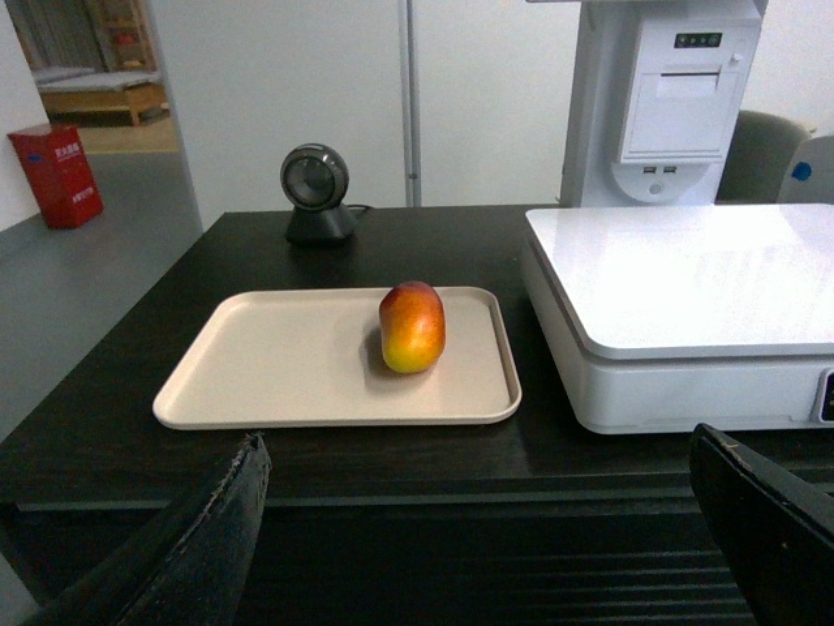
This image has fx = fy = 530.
The left-right offset of the dark red mango with respect to the end effector is 22 millimeters to the left.
In the pointing direction, the distance still to close between the jaws and the beige tray is 316 millimeters.
The approach depth from the fingertips to the dark red mango is about 310 millimeters.
I need to move sideways to line up with the beige tray, and the move is 137 millimeters to the left.
